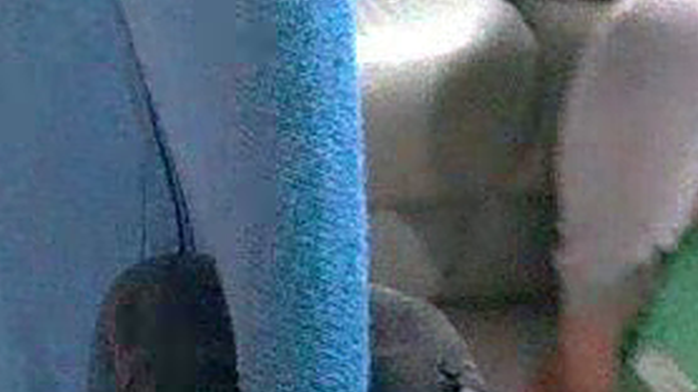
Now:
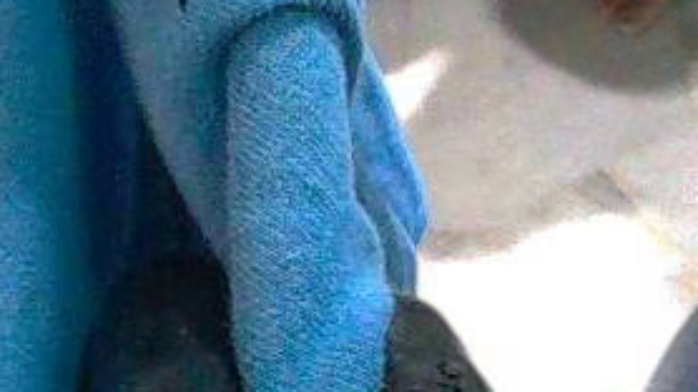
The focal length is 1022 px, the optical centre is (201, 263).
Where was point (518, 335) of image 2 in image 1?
out of view
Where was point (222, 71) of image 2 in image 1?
moved
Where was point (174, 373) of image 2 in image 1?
on the gripper
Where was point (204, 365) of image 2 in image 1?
on the gripper
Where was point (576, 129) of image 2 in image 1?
out of view
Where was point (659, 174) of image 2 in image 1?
out of view
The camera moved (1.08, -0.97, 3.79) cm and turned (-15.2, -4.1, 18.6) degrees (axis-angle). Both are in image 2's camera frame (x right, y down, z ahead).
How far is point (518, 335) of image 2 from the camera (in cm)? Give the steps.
In image 1: out of view, so can't triangulate
Depth ≈ 92.6 cm
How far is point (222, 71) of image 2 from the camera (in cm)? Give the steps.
In image 1: it moved, so can't triangulate
Depth ≈ 7.5 cm
